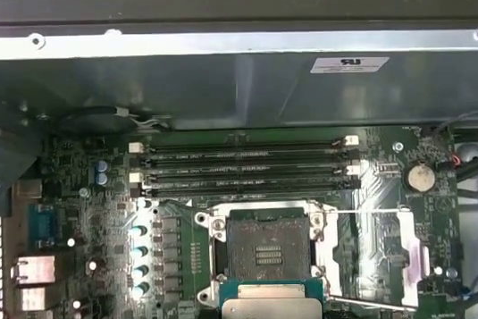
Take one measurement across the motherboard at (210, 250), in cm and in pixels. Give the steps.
Actual size ≈ 30.4 cm
Endpoints: (18, 265), (457, 233)
Size in pixels = √((457 − 18)² + (265 − 233)²) = 440 px
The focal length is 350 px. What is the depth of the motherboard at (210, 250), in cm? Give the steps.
Distance = focal length × actual size / size in pixels = 350 × 30.4 / 440 = 24.2 cm
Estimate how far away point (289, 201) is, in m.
0.256
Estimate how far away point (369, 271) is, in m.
0.258
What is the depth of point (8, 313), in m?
0.214
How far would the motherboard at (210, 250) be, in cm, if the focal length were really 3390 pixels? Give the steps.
Distance = focal length × actual size / size in pixels = 3390 × 30.4 / 440 = 234.2 cm
